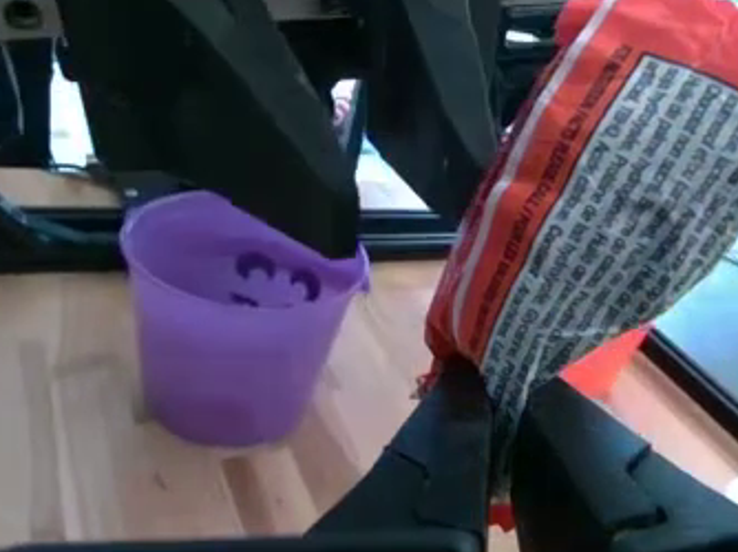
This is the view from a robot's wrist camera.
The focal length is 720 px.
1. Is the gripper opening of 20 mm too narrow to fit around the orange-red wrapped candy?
yes
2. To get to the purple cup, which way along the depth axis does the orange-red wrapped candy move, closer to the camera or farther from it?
farther
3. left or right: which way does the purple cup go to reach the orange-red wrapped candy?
right
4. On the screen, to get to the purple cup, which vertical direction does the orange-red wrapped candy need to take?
down
